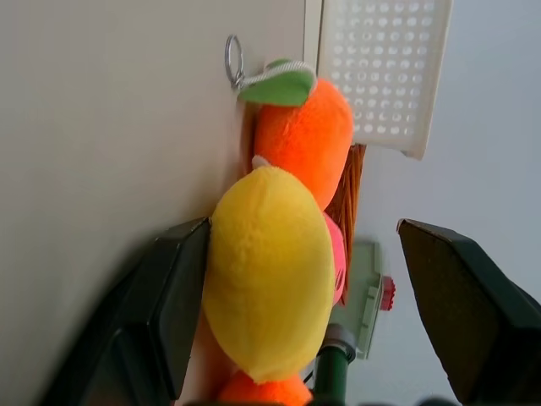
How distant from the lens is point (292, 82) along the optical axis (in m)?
0.14

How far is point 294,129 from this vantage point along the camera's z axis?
14.6cm

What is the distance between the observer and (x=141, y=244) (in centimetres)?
8.0

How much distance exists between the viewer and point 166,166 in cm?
8.8

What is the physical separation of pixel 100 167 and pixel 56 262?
2.0cm

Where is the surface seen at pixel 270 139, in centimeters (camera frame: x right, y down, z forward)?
(0.0, -2.8, 14.7)

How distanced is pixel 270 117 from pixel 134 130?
0.08m

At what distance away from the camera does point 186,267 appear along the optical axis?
0.08 meters

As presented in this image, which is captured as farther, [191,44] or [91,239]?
[191,44]

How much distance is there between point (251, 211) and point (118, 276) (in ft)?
0.13

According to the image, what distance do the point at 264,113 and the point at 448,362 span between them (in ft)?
0.38

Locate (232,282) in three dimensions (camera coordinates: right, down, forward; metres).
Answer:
(-0.011, 0.022, 0.096)

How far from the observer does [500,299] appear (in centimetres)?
6.3

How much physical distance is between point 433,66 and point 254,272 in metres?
0.36

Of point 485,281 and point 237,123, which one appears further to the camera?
point 237,123

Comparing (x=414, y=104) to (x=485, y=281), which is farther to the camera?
(x=414, y=104)

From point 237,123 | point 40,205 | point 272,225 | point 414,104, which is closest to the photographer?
point 40,205

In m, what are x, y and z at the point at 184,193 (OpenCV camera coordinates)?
(-0.025, -0.003, 0.097)

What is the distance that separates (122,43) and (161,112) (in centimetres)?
1.9

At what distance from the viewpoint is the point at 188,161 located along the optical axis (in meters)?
0.10

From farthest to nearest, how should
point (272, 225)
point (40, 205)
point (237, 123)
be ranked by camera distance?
point (237, 123), point (272, 225), point (40, 205)

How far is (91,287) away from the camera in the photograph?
0.07 metres

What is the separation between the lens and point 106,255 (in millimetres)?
70
